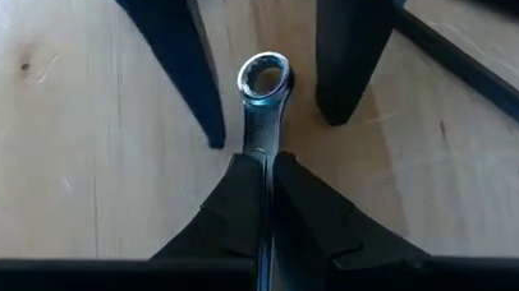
Prompt: Would the blue-handled hex key near (500,91) have to move leftward in the image to sit directly above or below the silver wrench near (263,75)?
a) no
b) yes
Response: b) yes

Prompt: If the robot clears objects from left to right in the image, which does it pick first, the silver wrench near (263,75) or the blue-handled hex key near (500,91)?
a) the blue-handled hex key
b) the silver wrench
Response: b) the silver wrench

